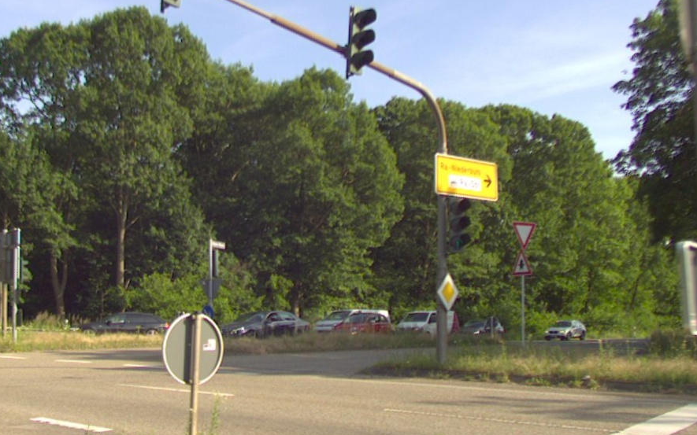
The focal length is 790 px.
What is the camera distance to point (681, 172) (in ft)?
137

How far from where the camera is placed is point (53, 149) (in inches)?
2385

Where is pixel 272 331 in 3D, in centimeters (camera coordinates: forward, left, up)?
(2613, 255, -370)

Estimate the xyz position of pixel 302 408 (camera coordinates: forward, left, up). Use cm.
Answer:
(1085, 63, -259)

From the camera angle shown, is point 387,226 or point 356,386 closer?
point 356,386

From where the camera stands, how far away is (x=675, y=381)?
1397cm

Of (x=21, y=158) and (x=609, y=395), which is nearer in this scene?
(x=609, y=395)

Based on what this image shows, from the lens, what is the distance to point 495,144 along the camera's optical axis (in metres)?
73.2

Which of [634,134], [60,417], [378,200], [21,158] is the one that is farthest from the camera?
[378,200]

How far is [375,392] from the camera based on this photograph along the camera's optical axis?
42.3ft

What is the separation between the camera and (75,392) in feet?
41.5

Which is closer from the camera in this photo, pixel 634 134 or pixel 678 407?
pixel 678 407

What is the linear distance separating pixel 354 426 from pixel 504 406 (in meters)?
2.82

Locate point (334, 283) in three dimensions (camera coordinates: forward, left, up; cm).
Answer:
(6870, 130, -556)

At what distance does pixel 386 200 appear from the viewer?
64.0 m

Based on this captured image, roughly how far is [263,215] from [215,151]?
53.3 feet

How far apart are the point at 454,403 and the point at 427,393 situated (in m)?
1.31

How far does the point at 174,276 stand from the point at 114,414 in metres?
52.0

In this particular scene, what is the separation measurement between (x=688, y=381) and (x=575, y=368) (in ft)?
6.36

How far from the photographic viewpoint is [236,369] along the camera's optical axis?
1796 centimetres

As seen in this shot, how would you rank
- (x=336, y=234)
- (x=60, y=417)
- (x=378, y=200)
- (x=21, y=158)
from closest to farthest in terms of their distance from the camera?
(x=60, y=417)
(x=21, y=158)
(x=336, y=234)
(x=378, y=200)

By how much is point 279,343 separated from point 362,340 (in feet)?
17.5

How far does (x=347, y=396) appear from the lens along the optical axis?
1254 centimetres
